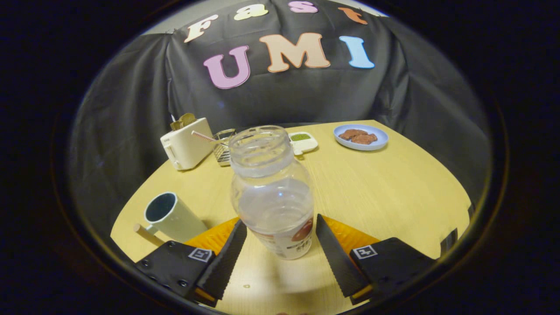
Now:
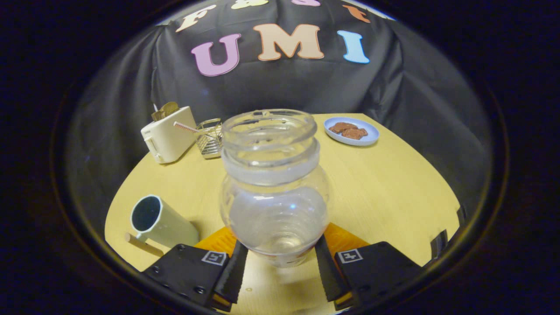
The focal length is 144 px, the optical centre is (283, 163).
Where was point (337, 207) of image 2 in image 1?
[343, 208]
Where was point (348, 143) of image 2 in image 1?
[357, 149]
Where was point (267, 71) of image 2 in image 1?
[277, 82]
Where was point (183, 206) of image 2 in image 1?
[197, 207]
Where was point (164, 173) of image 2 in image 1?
[181, 178]
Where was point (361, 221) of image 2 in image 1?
[367, 222]
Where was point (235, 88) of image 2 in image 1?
[249, 100]
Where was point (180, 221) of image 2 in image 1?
[192, 216]
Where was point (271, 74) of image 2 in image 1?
[281, 85]
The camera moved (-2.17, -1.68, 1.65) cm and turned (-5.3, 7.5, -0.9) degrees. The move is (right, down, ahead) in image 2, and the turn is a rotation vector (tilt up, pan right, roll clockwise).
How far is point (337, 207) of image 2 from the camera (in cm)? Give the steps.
Match in image 1: (343, 208)
Lens distortion: too large to triangulate
Depth ≈ 23.1 cm
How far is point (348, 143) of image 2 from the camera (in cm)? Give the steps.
Match in image 1: (357, 149)
Lens distortion: too large to triangulate
Depth ≈ 39.1 cm
